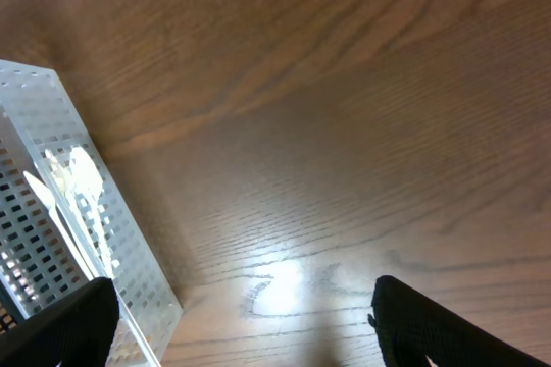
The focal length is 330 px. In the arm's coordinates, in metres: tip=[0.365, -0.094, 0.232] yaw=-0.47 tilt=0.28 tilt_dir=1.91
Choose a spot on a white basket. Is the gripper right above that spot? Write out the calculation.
White basket: pixel (0, 127)
Going straight down, the gripper lands at: (291, 161)
Gap right in the image ~ -0.337 m
Gap up in the image ~ 0.028 m
Image right, in the arm's axes = (cos(yaw), sin(yaw)) = (cos(-0.47), sin(-0.47)) = (0.892, -0.453)
Image up, in the arm's axes = (-sin(yaw), cos(yaw)) = (0.453, 0.892)
Move = gap right * image right + gap up * image up = -0.337 * (0.892, -0.453) + 0.028 * (0.453, 0.892) = (-0.288, 0.178) m
Target = tip + move = (0.365, -0.094) + (-0.288, 0.178) = (0.077, 0.084) m
Distance to move = sqrt((-0.288)**2 + 0.178**2) = 0.339 m
Lined up (within 0.02 m)? 0.339 >= 0.02, so no
